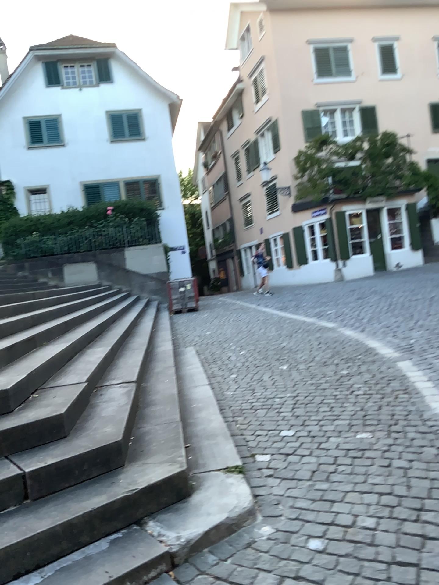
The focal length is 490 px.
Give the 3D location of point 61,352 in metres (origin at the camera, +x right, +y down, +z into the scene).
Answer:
(-1.40, 0.59, 4.33)

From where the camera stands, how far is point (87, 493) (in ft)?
7.55

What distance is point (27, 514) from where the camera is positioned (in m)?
2.16

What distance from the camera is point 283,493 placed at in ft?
8.31

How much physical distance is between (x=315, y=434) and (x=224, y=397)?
127 cm

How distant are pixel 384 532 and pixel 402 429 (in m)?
1.23

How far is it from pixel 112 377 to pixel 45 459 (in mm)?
1661

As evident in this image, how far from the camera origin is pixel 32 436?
2.66 metres

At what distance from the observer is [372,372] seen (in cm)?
466

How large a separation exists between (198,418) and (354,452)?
1.26 metres

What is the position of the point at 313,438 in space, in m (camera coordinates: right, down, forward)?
(0.63, 1.02, 3.23)

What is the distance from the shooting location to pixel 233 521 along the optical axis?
2.24 m

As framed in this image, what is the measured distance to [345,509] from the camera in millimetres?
2320

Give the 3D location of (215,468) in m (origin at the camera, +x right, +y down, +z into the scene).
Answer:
(-0.02, 1.03, 2.75)

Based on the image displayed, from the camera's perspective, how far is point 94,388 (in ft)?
12.0

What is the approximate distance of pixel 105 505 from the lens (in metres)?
2.20
